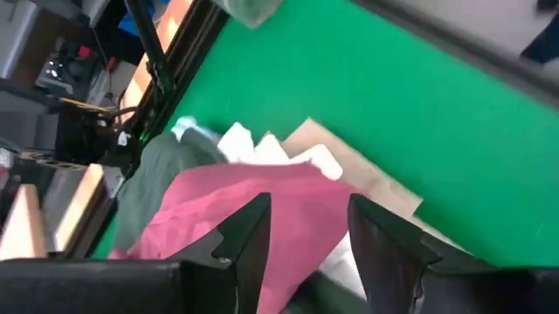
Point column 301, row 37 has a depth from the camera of 313 millimetres.
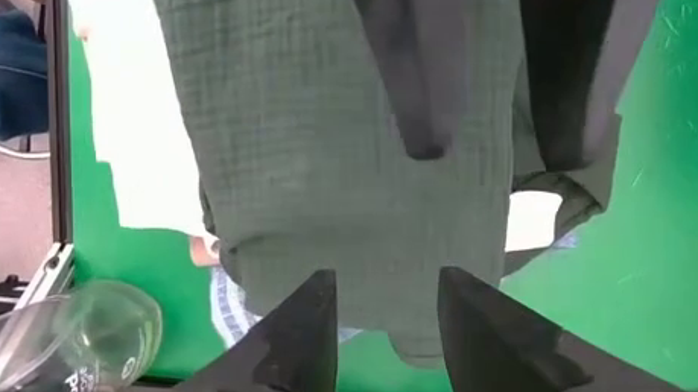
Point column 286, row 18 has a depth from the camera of 224 millimetres.
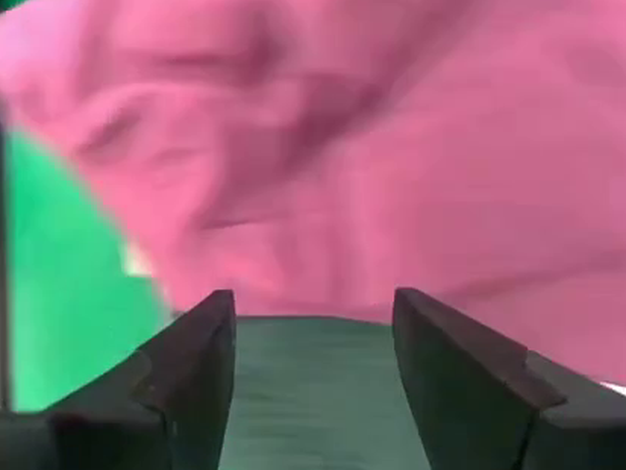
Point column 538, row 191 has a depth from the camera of 126 millimetres.
